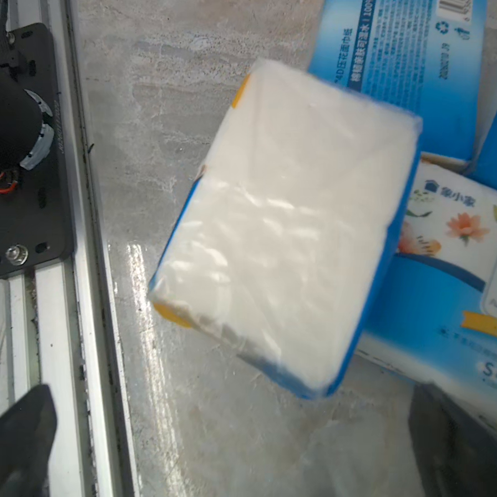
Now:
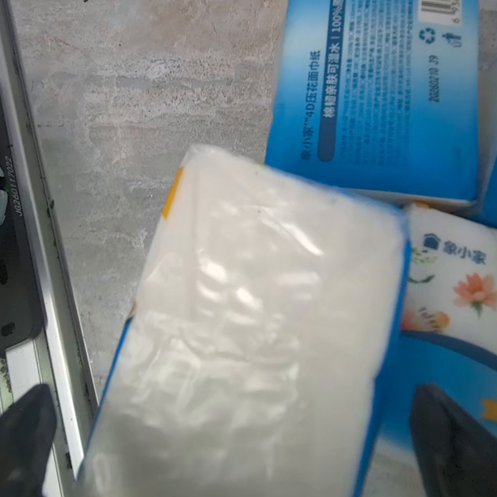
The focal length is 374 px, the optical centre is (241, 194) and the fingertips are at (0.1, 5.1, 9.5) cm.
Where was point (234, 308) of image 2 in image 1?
[284, 172]
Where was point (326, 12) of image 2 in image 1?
out of view
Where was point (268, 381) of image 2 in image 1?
[307, 223]
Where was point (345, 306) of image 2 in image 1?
[369, 176]
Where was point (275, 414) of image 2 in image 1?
[310, 245]
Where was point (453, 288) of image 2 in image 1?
[446, 223]
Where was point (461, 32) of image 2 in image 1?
[470, 29]
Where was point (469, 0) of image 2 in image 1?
[478, 5]
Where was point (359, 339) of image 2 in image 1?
[378, 199]
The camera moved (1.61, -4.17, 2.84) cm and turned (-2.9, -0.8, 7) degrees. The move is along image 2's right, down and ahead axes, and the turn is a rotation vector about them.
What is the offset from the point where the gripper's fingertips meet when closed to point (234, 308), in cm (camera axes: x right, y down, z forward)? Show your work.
Same point in image 1: (284, 172)
Lens distortion: small
Without the rotation = (284, 172) rotated by (2.9, 0.8, -7) degrees = (285, 147)
Shift in y = 147 - 308 = -161 px
Pixels from centre = 147 - 194 = -47 px
Depth = (focal length × move down - pixels from centre × move ahead) / shift = (374 × (-4.17) - (-47) × 2.84) / (-161) = (-1559.58 - (-133.48)) / (-161) = -1426.1 / (-161) = 8.9 cm
Right of the camera ≈ -0.2 cm
Down from the camera ≈ 2.5 cm
Offset = (right, down, depth) - fingertips = (-0.2, 2.5, 8.9) - (0.1, 5.1, 9.5) = (-0.3, -2.6, -0.6) cm
Is that point where the fingertips would close? no
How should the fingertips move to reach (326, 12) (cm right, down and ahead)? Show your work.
Same point in image 1: out of view, so can't triangulate
Estimated depth ≈ 18.7 cm
Right of the camera ≈ 4.3 cm
Down from the camera ≈ -8.5 cm
Offset = (right, down, depth) - fingertips = (4.3, -8.5, 18.7) - (0.1, 5.1, 9.5) = (4.2, -13.6, 9.2) cm
Is that point where the fingertips would close? no
